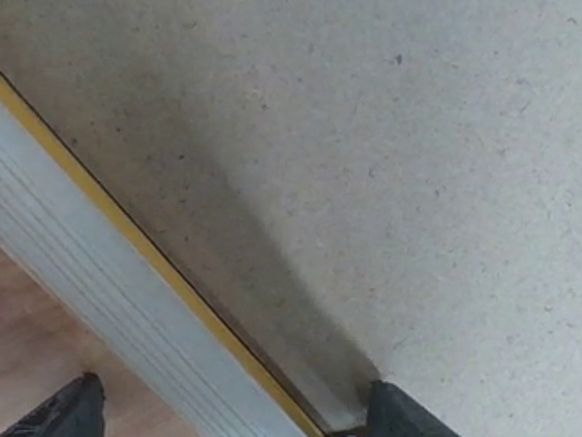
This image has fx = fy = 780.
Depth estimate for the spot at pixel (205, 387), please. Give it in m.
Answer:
about 0.13m
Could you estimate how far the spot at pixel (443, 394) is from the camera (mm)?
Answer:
about 158mm
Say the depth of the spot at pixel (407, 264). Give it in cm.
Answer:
about 14cm
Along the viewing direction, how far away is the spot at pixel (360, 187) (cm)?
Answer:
about 13cm
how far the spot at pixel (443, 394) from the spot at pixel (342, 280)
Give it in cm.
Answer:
about 4cm
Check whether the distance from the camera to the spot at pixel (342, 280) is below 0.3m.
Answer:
yes
